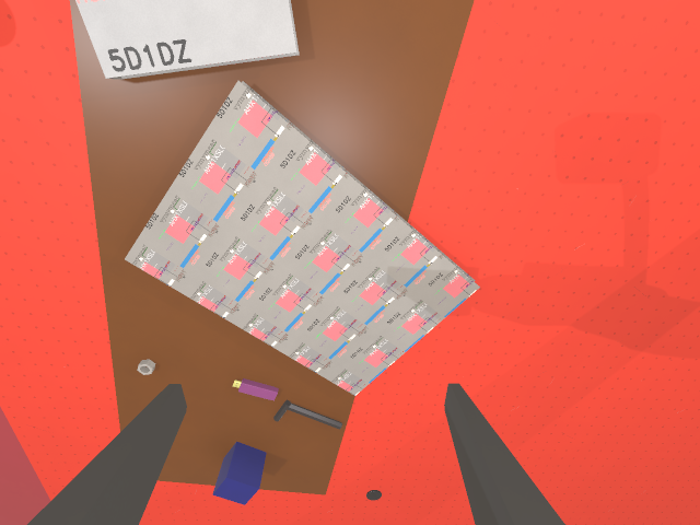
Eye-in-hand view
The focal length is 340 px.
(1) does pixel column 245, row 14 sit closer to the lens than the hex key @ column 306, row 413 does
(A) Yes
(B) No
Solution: (A)
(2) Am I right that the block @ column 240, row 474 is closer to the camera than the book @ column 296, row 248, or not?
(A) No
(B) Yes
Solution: (A)
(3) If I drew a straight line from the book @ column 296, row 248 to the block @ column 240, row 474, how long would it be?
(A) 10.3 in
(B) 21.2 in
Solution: (A)
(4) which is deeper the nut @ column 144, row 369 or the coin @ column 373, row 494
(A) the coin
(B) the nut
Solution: (A)
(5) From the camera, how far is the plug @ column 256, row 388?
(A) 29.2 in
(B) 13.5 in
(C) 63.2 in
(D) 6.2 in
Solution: (B)
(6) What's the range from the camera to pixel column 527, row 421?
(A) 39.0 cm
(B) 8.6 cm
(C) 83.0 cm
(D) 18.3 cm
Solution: (A)
